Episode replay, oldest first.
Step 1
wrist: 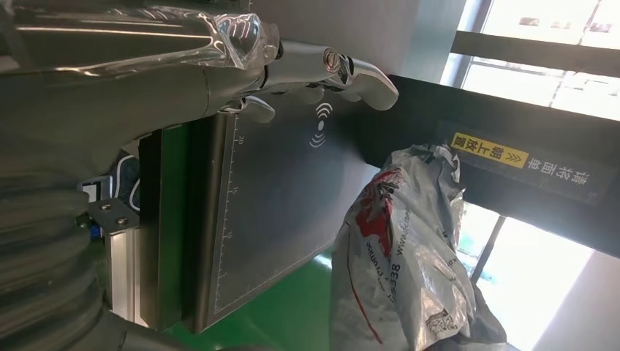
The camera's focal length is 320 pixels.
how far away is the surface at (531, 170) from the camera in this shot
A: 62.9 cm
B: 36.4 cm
B
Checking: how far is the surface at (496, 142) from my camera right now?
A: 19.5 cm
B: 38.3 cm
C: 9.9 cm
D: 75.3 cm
B
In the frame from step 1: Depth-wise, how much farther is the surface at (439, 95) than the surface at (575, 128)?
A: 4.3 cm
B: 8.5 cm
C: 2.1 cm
B
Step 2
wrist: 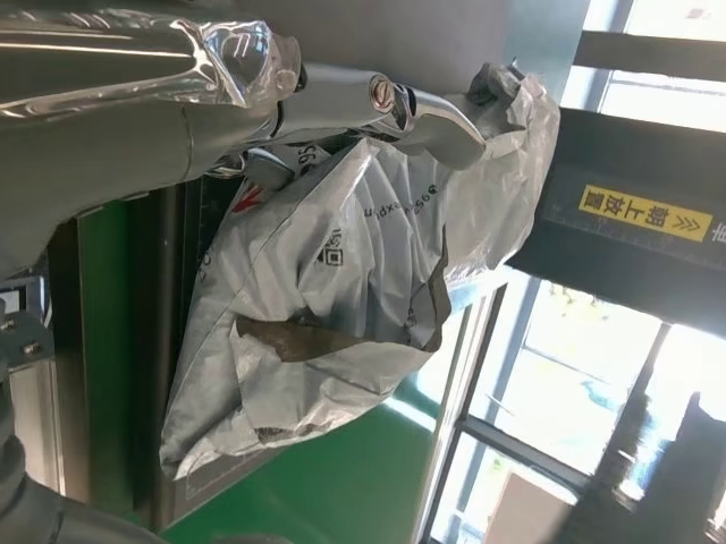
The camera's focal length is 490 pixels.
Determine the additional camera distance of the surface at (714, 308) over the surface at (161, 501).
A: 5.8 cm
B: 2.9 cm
A
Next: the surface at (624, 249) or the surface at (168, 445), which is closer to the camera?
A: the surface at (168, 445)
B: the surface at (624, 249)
A
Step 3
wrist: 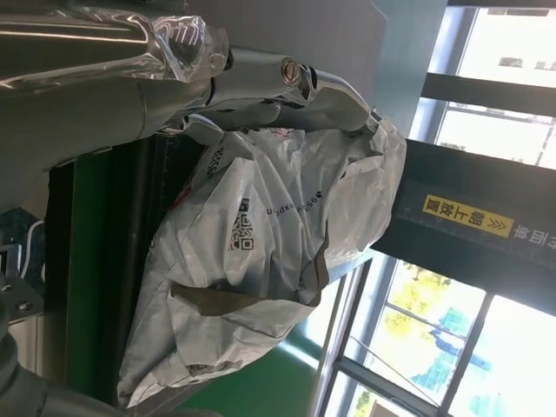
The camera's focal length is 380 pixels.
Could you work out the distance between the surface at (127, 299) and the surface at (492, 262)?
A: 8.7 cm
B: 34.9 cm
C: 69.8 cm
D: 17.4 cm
B
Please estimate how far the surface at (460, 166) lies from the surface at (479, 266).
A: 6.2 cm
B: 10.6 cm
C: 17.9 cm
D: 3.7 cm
B
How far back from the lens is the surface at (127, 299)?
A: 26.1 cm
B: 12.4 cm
A
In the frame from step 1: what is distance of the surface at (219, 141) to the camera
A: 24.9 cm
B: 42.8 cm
A
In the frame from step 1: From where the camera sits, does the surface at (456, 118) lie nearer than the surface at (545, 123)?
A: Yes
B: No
B
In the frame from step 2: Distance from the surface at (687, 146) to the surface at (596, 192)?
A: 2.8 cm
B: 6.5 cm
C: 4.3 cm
B
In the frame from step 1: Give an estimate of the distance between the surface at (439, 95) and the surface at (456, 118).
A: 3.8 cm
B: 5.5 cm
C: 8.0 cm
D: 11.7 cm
A
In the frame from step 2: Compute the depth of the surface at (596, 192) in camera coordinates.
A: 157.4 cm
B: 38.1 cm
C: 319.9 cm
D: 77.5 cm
B
